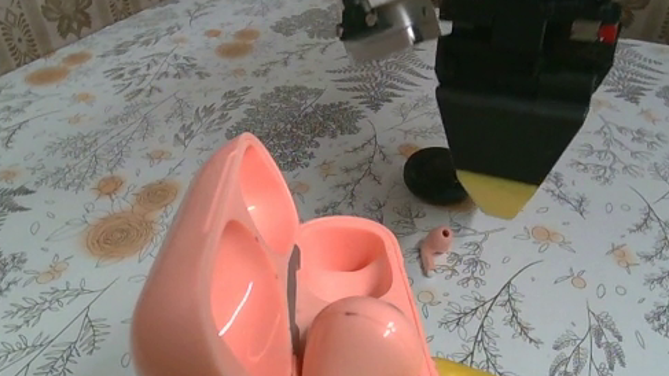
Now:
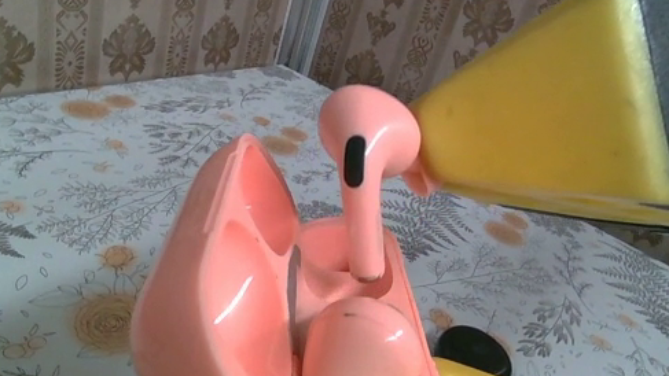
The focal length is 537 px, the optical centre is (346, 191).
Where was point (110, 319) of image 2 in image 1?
[115, 233]
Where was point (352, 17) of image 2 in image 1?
out of view
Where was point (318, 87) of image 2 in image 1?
out of view
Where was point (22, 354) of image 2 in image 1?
[51, 278]
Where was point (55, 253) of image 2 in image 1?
[55, 198]
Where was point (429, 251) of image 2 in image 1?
[392, 98]
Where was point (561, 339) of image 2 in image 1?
hidden
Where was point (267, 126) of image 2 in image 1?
[219, 36]
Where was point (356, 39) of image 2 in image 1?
out of view
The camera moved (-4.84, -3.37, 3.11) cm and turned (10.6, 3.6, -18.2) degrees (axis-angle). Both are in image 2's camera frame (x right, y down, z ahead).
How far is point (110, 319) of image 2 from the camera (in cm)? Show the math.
Same point in image 1: (115, 233)
Lens distortion: small
Without the rotation = (115, 233) rotated by (-10.6, -3.6, 18.2) degrees = (52, 252)
Disparity in y = 252 - 319 = -67 px
Pixels from centre = 252 - 191 = 61 px
Depth = (focal length · move down - pixels from centre · move ahead) / disparity = (537 · (-3.37) - 61 · 3.11) / (-67) = (-1809.69 - 189.71) / (-67) = -1999.4 / (-67) = 29.8 cm
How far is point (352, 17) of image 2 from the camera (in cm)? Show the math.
Same point in image 1: out of view, so can't triangulate
Depth ≈ 77.4 cm
